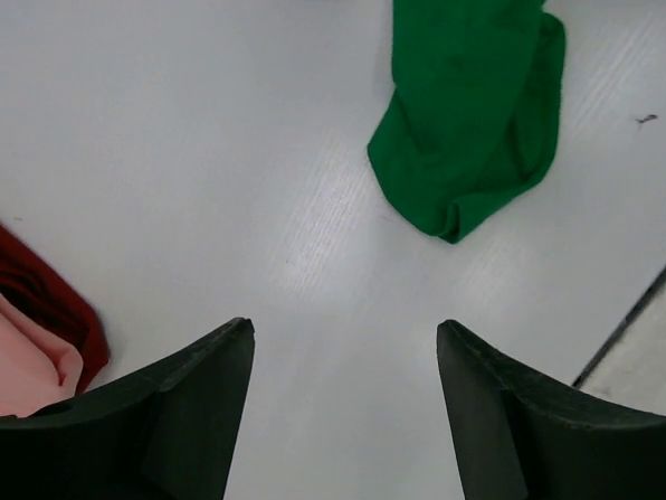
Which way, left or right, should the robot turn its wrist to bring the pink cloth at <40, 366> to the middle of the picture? Left.
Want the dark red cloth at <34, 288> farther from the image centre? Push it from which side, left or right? Right.
